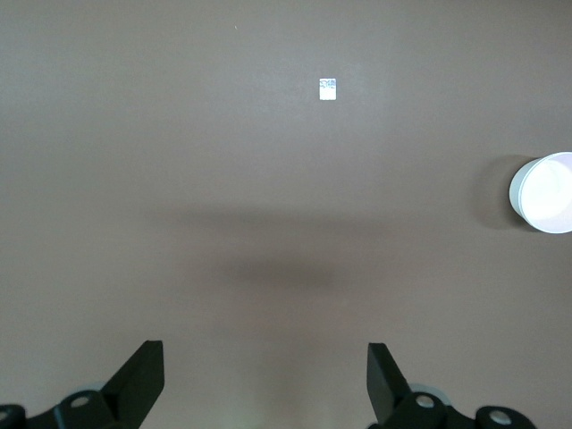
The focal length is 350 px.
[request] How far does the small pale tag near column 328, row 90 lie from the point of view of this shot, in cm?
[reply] 51.3 centimeters
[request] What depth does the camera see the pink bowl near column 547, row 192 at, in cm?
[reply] 52.3 centimeters
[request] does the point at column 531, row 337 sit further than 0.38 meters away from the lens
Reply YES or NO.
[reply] YES
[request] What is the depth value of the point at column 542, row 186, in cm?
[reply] 52.0 centimeters
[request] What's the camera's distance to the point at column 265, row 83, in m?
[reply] 0.513 meters
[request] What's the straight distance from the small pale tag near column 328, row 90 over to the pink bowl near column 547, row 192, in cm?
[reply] 36.8 centimeters
